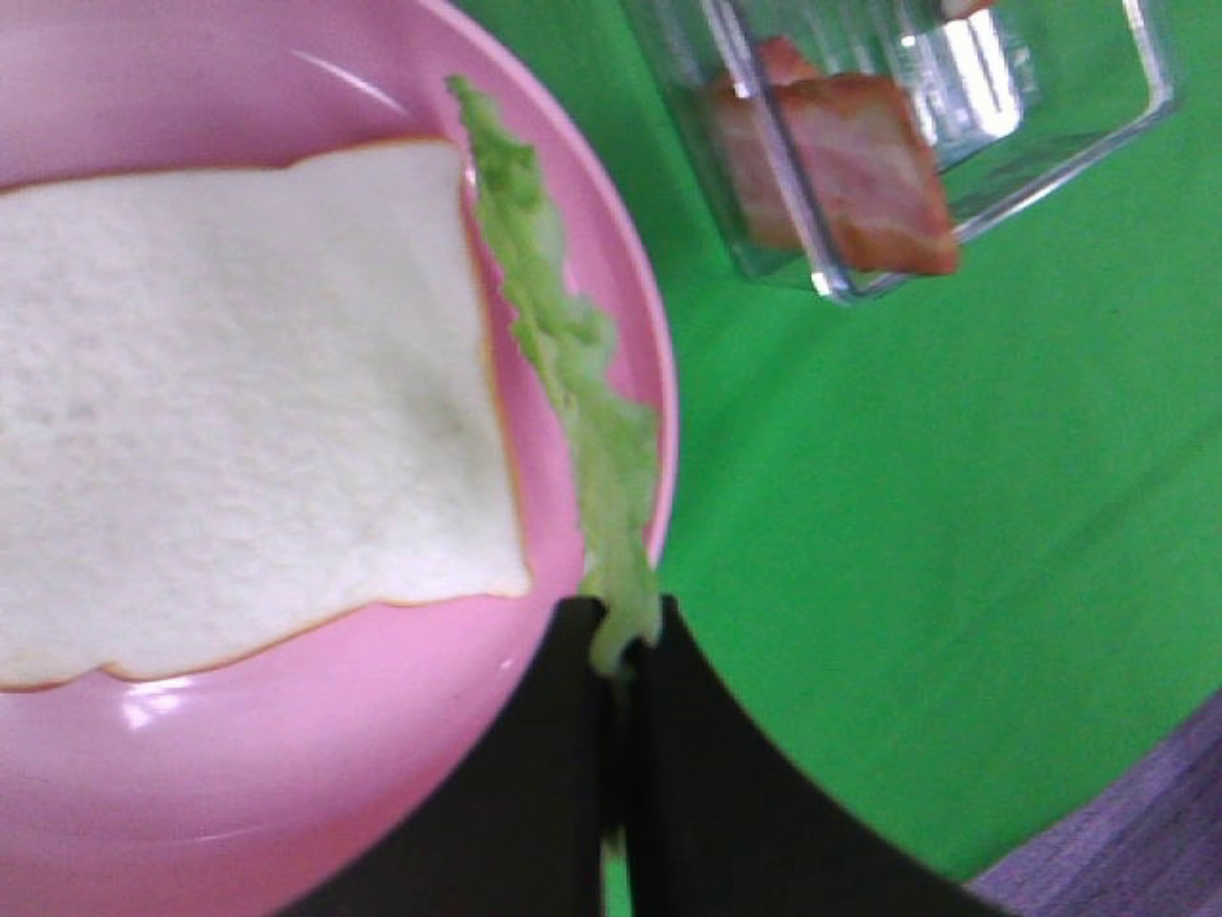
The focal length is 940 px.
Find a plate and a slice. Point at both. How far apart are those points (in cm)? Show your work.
Plate: at (205, 793), depth ≈ 20.9 cm
Slice: at (252, 449), depth ≈ 19.3 cm
Difference across the image ≈ 7.8 cm
Depth difference = 20.9 − 19.3 = 1.6 cm
Total distance = √(difference across the image² + depth difference²) = √(7.8² + 1.6²) = 8.0 cm
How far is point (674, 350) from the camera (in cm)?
26.5
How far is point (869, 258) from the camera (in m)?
0.212
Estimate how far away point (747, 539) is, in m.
0.279
